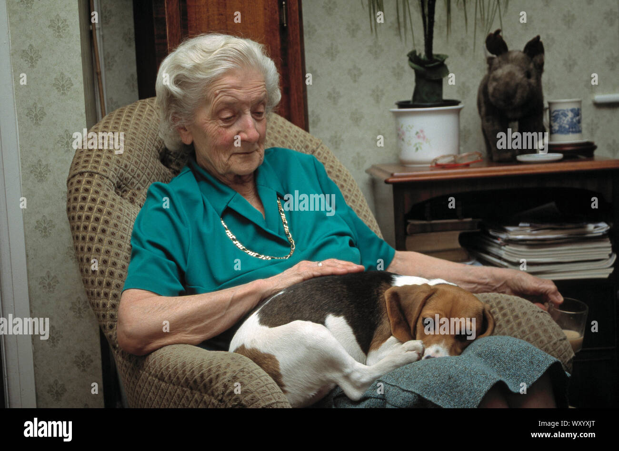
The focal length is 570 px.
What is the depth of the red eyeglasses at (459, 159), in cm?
199.6
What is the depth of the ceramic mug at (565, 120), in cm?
208.2
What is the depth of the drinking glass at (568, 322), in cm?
146.1
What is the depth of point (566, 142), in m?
2.074
